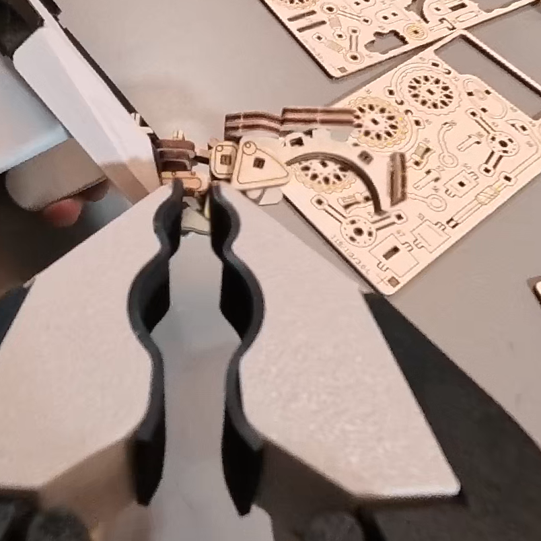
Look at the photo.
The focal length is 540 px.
Prompt: How far away from the viewer does the model near column 252, row 164 sit, in centimetres? Roughly is fine. Number only.
Response: 25

Prompt: Could you check which is nearer to the camera, the spot at pixel column 404, row 256 or the spot at pixel column 234, row 406?
Response: spot at pixel column 234, row 406

Prompt: Does the camera see the spot at pixel column 161, row 42 at a greater distance than the spot at pixel column 286, row 519? Write 1 for yes and 0 for no.
Response: 1

Prompt: In terms of distance to the camera, which is greater: the spot at pixel column 390, row 107 or the spot at pixel column 492, row 347?
Response: spot at pixel column 390, row 107

Prompt: Could you tell me how far apart the model near column 252, row 164 and the spot at pixel column 286, row 519 really are, in centimetres? Roughly is fine. Number only.
Response: 19

